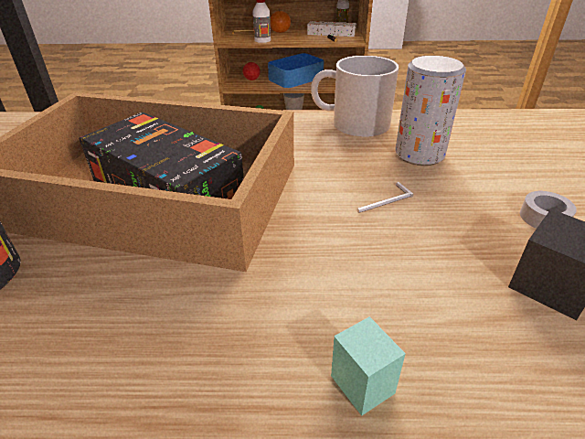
### Distance between the mug at pixel 361,94 and the box at pixel 162,158 please
[A] 291 mm
[B] 170 mm
[C] 498 mm
[D] 852 mm
A

### camera to the mug at pixel 361,94 distance pls
[A] 309 mm
[B] 584 mm
B

### Tell me how far into the scene the hex key at pixel 388,200 sits, measured from the camera.
[A] 130 mm
[B] 252 mm
[C] 942 mm
[D] 487 mm
D

### Let me know the depth of the block at pixel 366,364.
[A] 192 mm
[B] 272 mm
B

